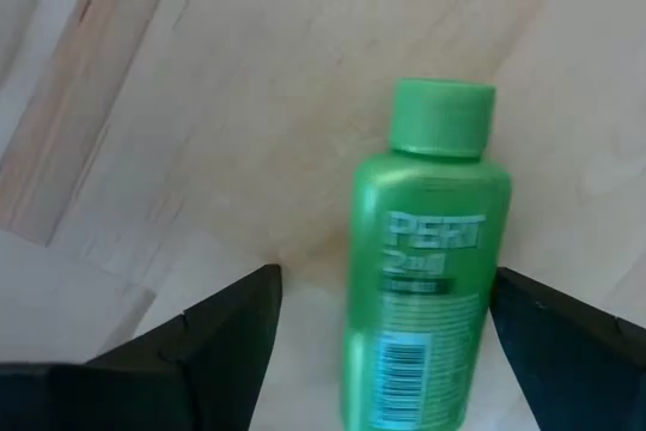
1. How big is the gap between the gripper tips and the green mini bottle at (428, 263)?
2.4 centimeters
